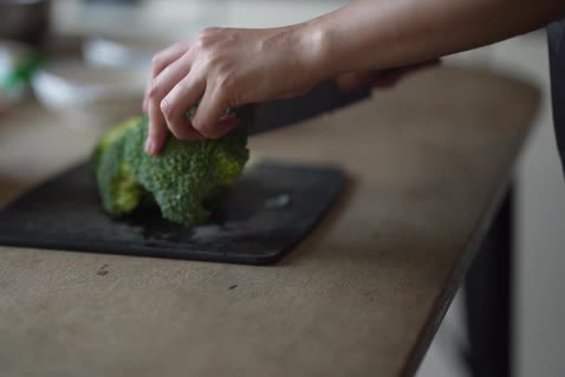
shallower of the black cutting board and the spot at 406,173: the black cutting board
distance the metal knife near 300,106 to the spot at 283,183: 9 cm
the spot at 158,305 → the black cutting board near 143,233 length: 12 cm
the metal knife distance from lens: 107 cm
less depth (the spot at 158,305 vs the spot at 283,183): the spot at 158,305
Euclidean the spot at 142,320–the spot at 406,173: 42 cm
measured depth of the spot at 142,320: 86 cm
